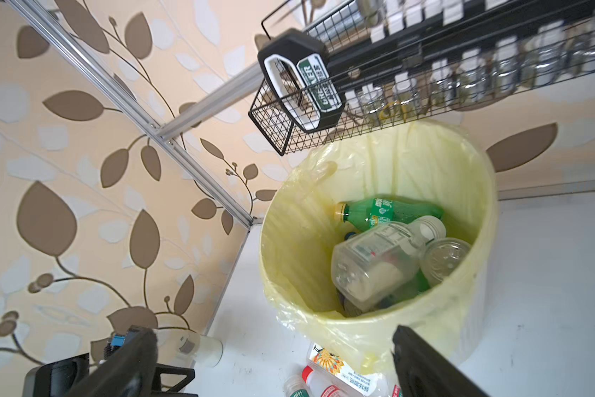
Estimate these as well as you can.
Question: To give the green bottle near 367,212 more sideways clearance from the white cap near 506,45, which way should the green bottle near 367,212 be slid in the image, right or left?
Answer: left

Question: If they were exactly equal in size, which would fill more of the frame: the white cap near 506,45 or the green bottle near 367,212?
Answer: the white cap

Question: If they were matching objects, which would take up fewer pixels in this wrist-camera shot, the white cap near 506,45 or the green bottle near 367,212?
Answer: the green bottle

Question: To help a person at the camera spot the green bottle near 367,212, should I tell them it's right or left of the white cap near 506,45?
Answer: left

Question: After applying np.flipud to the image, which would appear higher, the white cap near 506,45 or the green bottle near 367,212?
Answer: the green bottle

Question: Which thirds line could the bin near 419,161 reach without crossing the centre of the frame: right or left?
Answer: right

